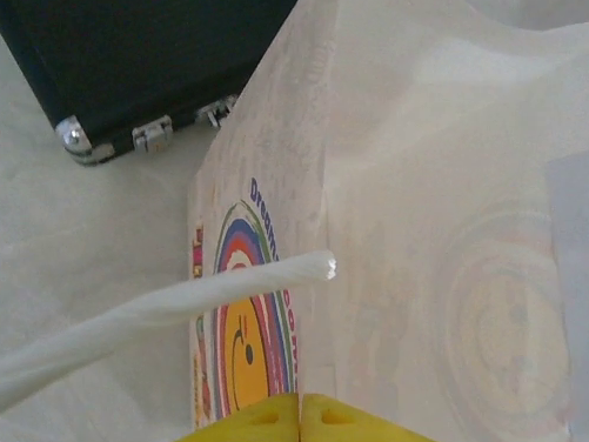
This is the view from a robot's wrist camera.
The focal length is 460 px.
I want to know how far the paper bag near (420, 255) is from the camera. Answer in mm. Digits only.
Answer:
367
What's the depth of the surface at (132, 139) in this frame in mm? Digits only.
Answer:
303
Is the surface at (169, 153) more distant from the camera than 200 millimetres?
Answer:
Yes
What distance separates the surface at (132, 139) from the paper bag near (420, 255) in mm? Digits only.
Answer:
230
